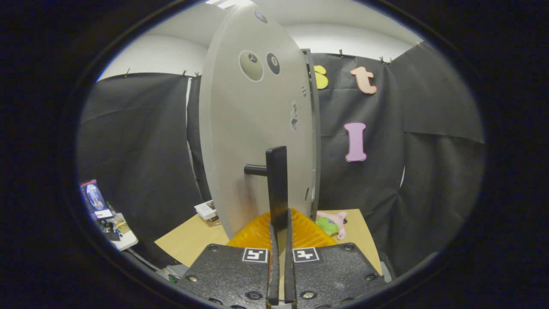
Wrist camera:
Say whether point (350, 75) is located less than 40 cm from the camera that shot this.
Answer:
no
Depth to point (384, 165), please.
Answer:
The photo places point (384, 165) at a depth of 54.2 cm.
What's the range from the camera to point (186, 126)?
Answer:
The range from the camera to point (186, 126) is 85.5 cm.
Seen from the camera, which is farther off, point (165, 142) or point (357, 140)?
Answer:
Comparing how far point (165, 142) and point (357, 140) are from the camera, the farther is point (165, 142).
please estimate depth for point (367, 116)
Answer:
The estimated depth of point (367, 116) from the camera is 53.2 cm.
Let me know the depth of point (346, 126).
Answer:
The camera is separated from point (346, 126) by 56.2 cm.
